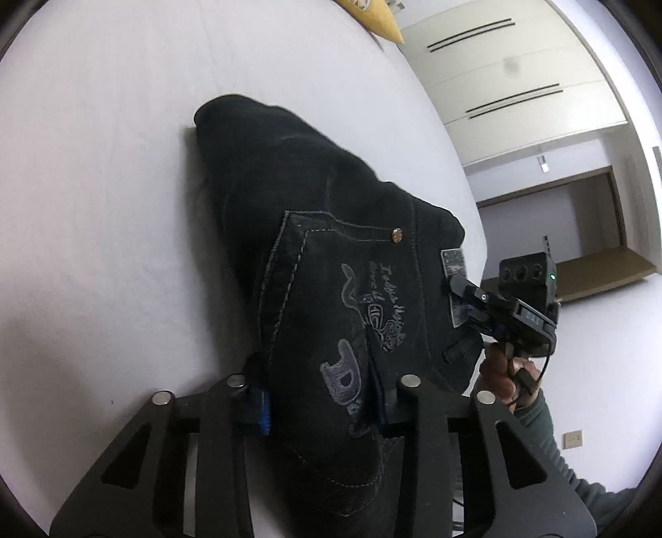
In this image, which is closer: point column 319, row 449 or point column 227, row 102? -> Point column 319, row 449.
For this image, determine the depth of point column 180, row 386. Measure in centimetres. -> 7.7 centimetres.
What's the distance between point column 180, row 386 and point column 321, row 472 (centimetres)? -> 5.8 centimetres.
